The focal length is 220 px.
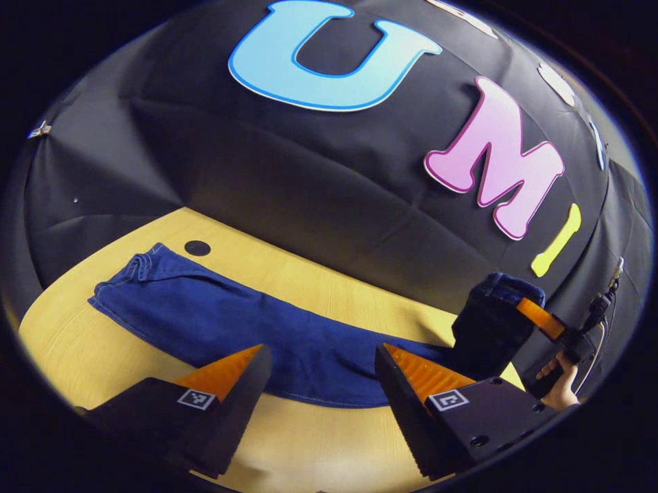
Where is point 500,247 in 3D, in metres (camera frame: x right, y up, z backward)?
(0.412, 0.000, -0.411)

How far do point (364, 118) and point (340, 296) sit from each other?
0.393 metres

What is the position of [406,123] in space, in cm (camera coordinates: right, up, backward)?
(12.1, 22.0, -27.9)

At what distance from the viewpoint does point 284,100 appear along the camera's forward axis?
0.264 m

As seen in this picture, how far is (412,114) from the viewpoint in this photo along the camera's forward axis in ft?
0.879

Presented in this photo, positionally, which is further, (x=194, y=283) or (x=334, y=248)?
(x=334, y=248)

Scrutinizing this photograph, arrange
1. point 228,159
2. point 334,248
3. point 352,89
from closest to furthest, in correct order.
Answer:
point 352,89 < point 228,159 < point 334,248

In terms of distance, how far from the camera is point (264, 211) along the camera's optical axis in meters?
0.430

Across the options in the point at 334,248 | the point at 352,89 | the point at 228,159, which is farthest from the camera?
the point at 334,248

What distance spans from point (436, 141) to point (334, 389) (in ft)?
1.491

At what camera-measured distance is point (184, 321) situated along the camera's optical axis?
230 millimetres

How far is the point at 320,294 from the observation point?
0.440 meters

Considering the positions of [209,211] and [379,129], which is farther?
[209,211]

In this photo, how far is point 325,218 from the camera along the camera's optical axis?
1.378 ft

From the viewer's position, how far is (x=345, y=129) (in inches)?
11.65

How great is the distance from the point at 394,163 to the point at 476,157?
6.28 inches

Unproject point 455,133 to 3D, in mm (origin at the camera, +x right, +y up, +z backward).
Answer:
(212, 217, -276)

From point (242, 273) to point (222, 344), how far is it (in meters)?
0.182

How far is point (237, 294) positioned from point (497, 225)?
0.533 meters

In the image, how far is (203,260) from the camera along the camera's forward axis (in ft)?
1.208

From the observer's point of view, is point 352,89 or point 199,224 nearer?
point 352,89

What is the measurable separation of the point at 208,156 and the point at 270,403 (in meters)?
0.468

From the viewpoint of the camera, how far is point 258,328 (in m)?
0.288
